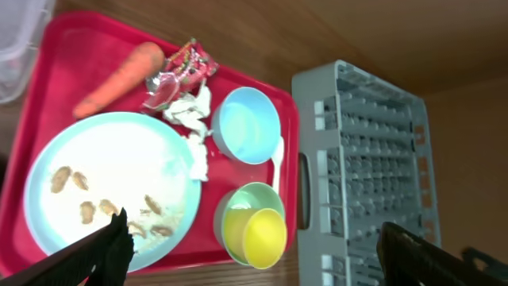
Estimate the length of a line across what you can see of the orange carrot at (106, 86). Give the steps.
Actual size ~ 12.2 cm
Opposite edges: (74, 109), (160, 49)
Apparent size = sqrt((160 - 74)**2 + (109 - 49)**2) = 105 px
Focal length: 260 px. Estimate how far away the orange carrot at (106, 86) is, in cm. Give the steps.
Depth = focal length * actual size / apparent size = 260 * 12.2 / 105 = 30.2 cm
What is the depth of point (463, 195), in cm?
80.2
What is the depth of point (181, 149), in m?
0.35
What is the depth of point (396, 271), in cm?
8.3
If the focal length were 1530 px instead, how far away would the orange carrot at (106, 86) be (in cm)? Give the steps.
Depth = focal length * actual size / apparent size = 1530 * 12.2 / 105 = 177.8 cm
